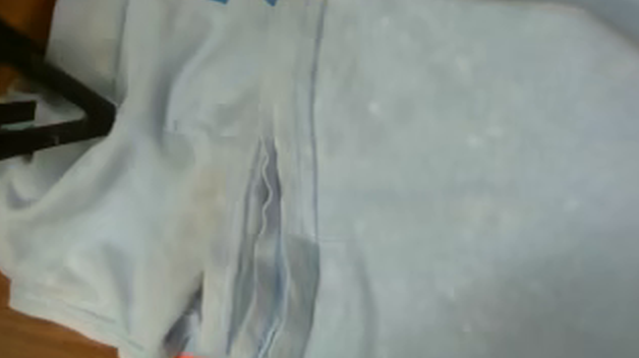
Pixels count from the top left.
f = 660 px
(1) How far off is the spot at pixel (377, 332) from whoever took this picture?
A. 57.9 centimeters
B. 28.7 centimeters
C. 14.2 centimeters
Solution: B
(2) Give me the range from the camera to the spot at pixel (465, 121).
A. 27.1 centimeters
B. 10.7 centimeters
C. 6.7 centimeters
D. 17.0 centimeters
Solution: A
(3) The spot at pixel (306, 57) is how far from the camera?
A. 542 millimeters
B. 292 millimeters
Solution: B
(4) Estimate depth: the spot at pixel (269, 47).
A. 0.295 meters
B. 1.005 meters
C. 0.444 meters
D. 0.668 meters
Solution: A
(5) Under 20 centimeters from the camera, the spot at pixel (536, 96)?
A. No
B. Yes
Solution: A
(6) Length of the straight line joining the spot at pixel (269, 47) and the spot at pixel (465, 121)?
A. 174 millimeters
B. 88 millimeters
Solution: B
